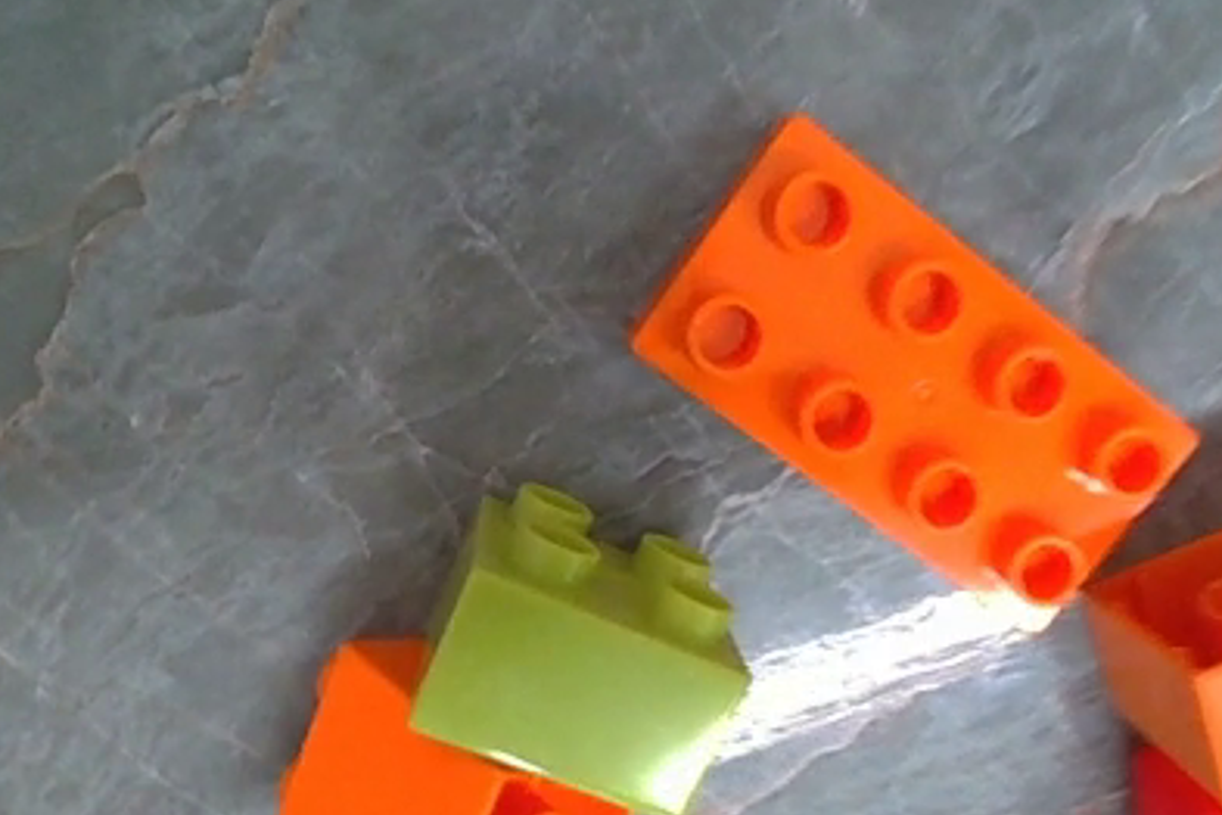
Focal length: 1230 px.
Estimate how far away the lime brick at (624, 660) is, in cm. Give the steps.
Actual size ≈ 3.2 cm
Endpoints: (450, 598), (739, 702)
Size in the image = √((739 − 450)² + (702 − 598)²) = 307 px
Depth = focal length × actual size / size in the image = 1230 × 3.2 / 307 = 12.8 cm
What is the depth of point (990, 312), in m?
0.140
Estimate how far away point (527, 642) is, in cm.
12.5
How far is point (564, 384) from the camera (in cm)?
14.8
